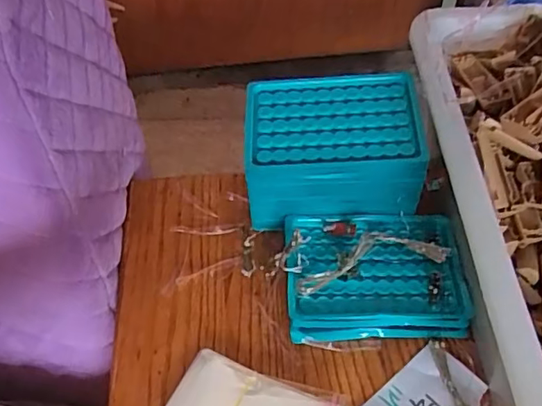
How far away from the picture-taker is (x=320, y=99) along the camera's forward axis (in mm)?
437

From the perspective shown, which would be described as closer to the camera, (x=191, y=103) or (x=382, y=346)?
(x=382, y=346)

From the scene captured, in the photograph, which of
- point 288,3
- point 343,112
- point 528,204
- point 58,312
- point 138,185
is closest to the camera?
point 528,204

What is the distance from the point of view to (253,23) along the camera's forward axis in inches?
51.07

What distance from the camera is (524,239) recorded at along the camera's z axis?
34.8 cm

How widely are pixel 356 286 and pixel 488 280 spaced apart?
104mm

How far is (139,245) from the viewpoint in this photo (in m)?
0.458

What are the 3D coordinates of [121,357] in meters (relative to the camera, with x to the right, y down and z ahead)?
(-0.110, 0.114, 0.396)

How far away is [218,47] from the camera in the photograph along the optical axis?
132.5 centimetres

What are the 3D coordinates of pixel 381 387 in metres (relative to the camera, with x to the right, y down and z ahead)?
(0.077, 0.128, 0.369)

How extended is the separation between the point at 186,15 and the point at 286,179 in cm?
99.1

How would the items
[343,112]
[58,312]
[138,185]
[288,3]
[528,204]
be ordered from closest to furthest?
[528,204] < [58,312] < [343,112] < [138,185] < [288,3]

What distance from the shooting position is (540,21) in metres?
0.416

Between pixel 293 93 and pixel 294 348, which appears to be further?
pixel 293 93

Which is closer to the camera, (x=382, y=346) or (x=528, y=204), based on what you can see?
(x=528, y=204)

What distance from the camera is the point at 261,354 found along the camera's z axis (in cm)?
39.1

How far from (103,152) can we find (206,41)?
0.970 m

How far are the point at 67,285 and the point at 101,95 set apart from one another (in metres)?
0.139

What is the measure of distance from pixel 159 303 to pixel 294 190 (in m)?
0.135

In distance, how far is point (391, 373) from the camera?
377 millimetres

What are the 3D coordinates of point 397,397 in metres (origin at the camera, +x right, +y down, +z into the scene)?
(0.087, 0.133, 0.364)

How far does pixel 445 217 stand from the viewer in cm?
43.5

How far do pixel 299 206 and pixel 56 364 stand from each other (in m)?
0.225
